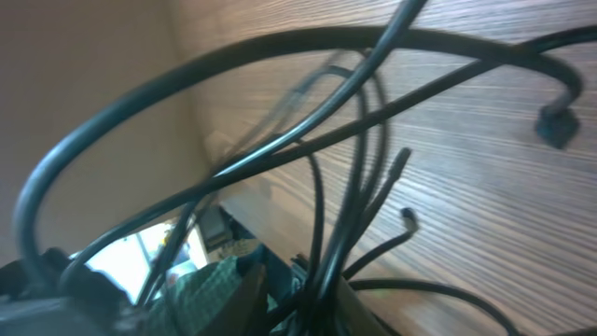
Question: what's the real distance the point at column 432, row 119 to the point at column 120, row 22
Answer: 0.667 m

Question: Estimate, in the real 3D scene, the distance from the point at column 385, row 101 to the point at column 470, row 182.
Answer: 0.097 m

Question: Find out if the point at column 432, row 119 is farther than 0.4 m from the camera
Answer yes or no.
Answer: no

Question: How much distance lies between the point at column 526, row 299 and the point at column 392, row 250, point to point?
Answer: 0.125 m

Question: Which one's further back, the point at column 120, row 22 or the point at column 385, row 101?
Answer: the point at column 120, row 22

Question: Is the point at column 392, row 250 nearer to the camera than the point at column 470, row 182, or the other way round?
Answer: the point at column 470, row 182

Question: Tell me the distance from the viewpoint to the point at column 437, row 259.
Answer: 0.282 m

